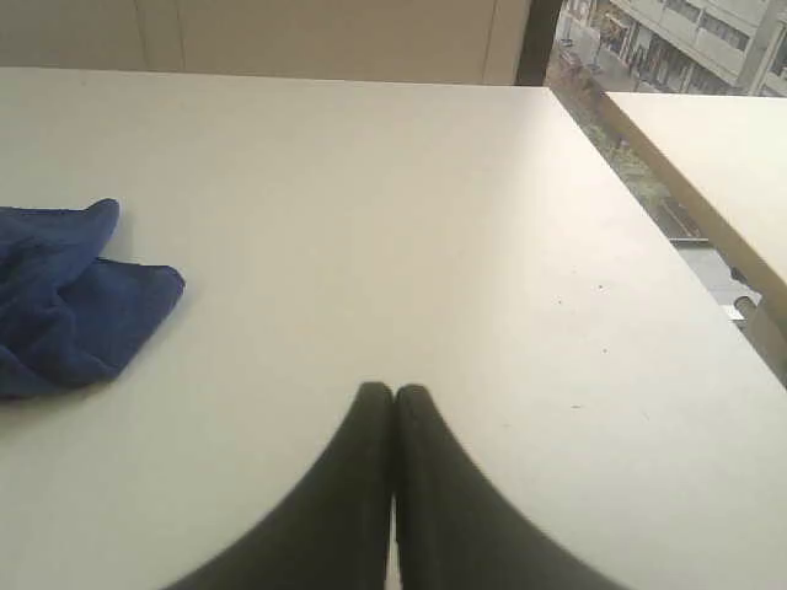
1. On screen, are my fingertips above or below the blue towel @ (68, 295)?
below
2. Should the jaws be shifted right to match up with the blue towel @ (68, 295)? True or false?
false
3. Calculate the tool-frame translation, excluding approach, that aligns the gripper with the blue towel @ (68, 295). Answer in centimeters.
left: 18.0; down: 6.3
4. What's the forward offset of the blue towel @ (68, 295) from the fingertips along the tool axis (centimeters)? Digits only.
22.0
